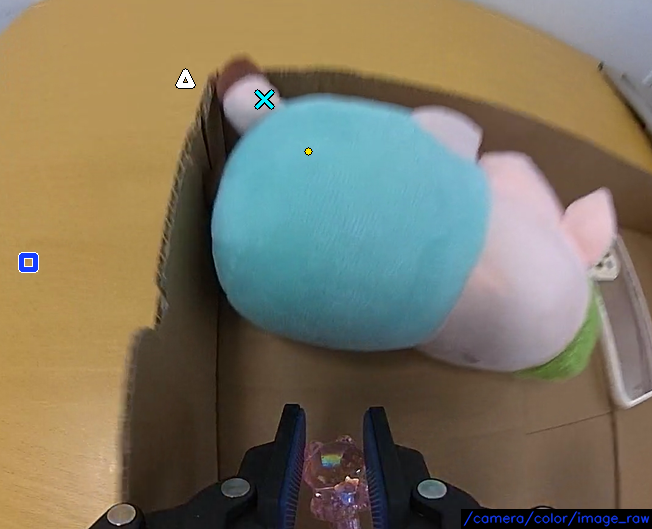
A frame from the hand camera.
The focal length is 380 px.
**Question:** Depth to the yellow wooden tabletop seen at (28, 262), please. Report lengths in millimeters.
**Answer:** It's about 181 millimeters away.

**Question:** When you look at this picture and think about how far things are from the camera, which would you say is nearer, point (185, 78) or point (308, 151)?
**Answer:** It looks like point (308, 151) is nearer.

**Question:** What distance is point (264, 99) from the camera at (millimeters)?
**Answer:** That's 131 millimeters.

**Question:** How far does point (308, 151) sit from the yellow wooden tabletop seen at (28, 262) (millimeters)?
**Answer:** Roughly 196 millimeters in a straight line.

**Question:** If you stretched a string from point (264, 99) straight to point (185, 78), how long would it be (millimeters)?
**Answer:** I'd say 203 millimeters.

